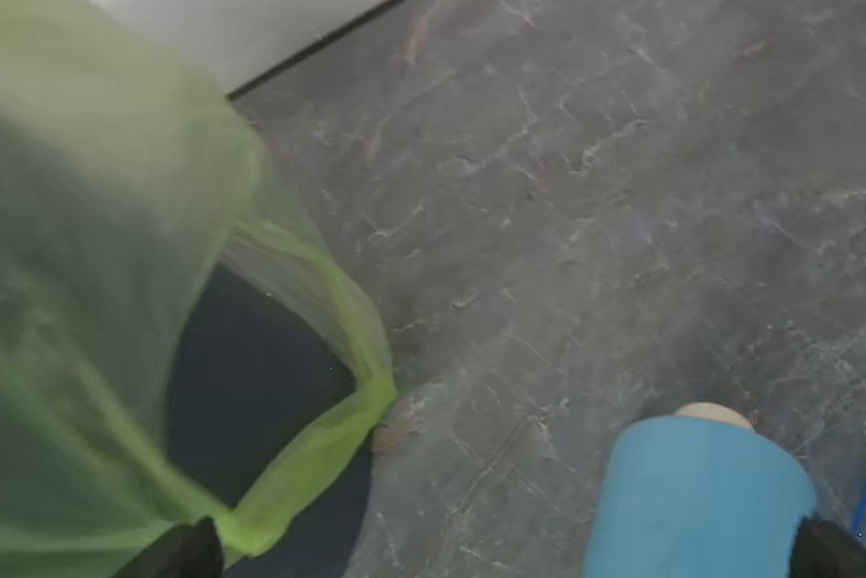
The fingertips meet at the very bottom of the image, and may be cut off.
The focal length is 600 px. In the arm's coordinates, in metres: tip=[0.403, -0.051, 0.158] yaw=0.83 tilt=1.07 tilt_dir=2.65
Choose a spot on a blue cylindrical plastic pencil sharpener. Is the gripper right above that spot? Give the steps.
Blue cylindrical plastic pencil sharpener: at (694, 548)
Going straight down, the gripper lands at: (608, 569)
Gap right in the image ~ 0.020 m
Gap up in the image ~ 0.003 m
Image right, in the arm's axes = (cos(yaw), sin(yaw)) = (cos(0.83), sin(0.83)) = (0.675, 0.738)
Image up, in the arm's axes = (-sin(yaw), cos(yaw)) = (-0.738, 0.675)
Move = gap right * image right + gap up * image up = 0.020 * (0.675, 0.738) + 0.003 * (-0.738, 0.675) = (0.011, 0.017) m
Target = tip + move = (0.403, -0.051) + (0.011, 0.017) = (0.414, -0.034) m
Distance to move = sqrt(0.011**2 + 0.017**2) = 0.02025 m
Lined up (within 0.02 m)? 0.02025 >= 0.02, so no
